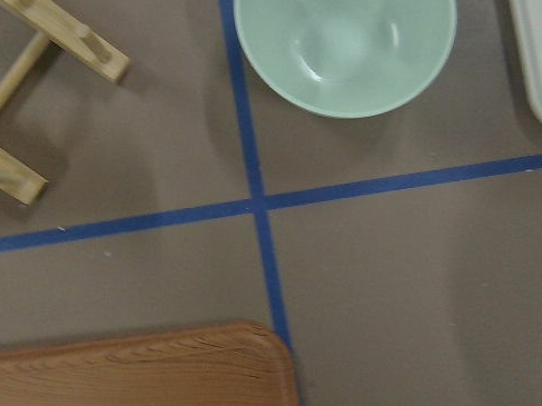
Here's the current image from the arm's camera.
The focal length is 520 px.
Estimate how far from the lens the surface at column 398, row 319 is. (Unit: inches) It's about 13.9 inches away.
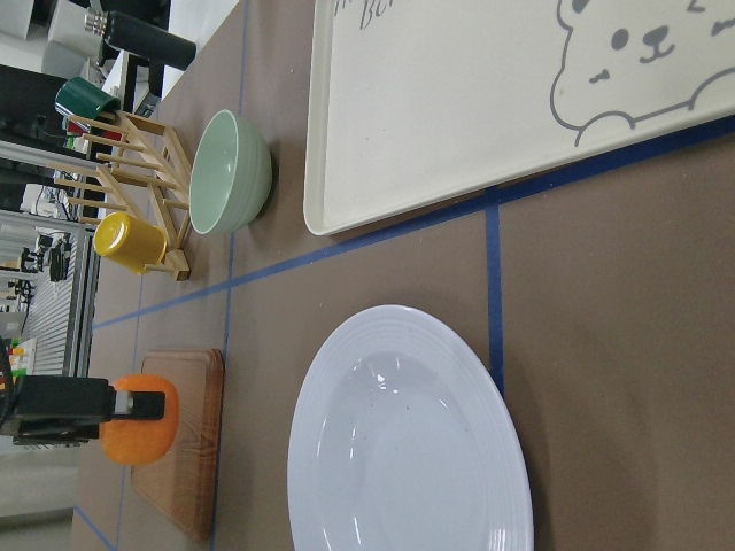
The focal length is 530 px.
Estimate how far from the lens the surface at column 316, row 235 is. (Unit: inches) It's about 19.4 inches away.
